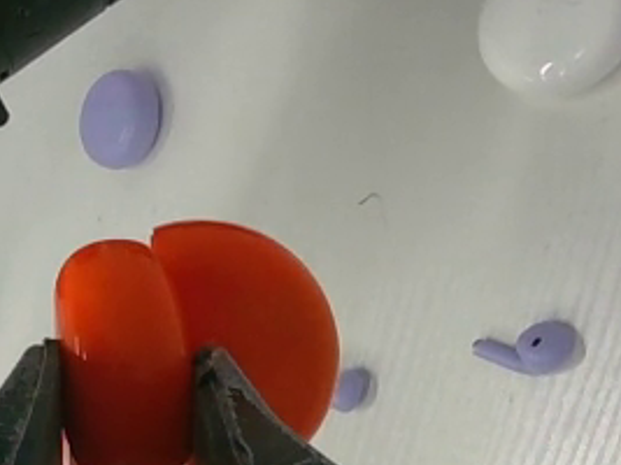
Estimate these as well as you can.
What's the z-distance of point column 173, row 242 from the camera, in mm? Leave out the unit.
155
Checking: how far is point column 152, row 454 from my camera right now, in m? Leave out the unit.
0.133
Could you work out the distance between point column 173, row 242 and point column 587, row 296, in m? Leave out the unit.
0.183
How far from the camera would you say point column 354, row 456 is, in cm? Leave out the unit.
34.9
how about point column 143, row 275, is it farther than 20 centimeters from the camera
no
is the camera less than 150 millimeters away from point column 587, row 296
no
